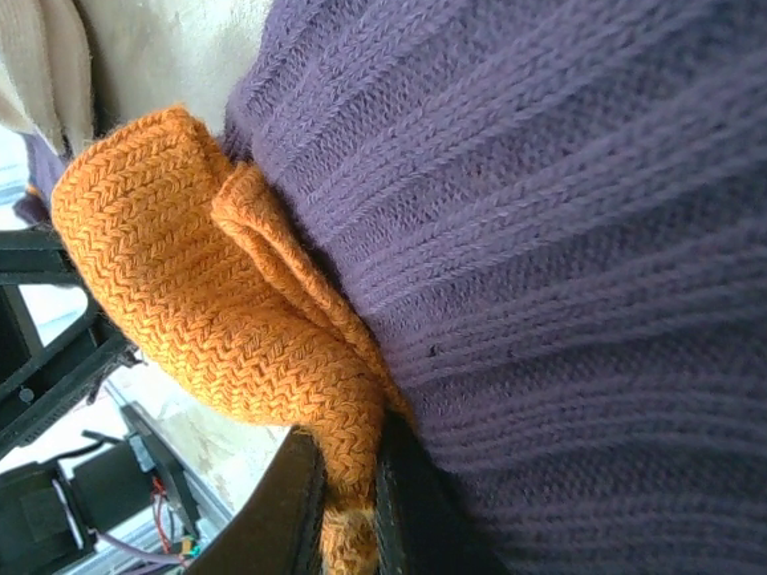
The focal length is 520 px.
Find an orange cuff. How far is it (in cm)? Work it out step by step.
Position in the image: (216, 296)
Opposite edges: (105, 136), (374, 504)
Span in pixels = √((374 − 105)² + (504 − 136)²) = 456 px
Real span ≈ 6.8 cm
Depth = focal length × real span / span in pixels = 520 × 6.8 / 456 = 7.8 cm
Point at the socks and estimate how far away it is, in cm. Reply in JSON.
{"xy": [561, 190], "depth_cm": 5.1}
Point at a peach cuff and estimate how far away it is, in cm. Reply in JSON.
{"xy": [37, 37], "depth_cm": 16.7}
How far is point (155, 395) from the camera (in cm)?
35.9
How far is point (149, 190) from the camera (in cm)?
8.1
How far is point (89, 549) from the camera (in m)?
0.419
